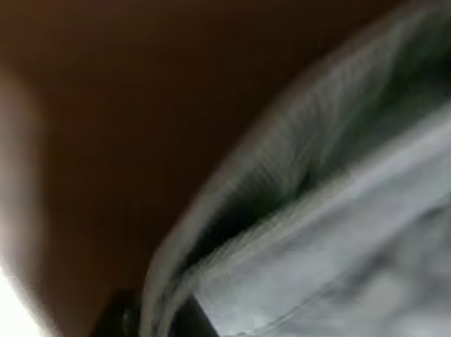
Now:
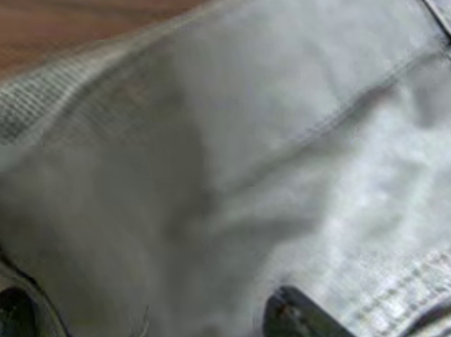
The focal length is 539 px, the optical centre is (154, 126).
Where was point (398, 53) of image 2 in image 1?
out of view
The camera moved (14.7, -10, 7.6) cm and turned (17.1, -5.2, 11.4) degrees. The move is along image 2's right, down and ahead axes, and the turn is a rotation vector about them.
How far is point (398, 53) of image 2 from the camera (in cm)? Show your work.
Match in image 1: out of view, so can't triangulate
Estimated depth ≈ 15.4 cm
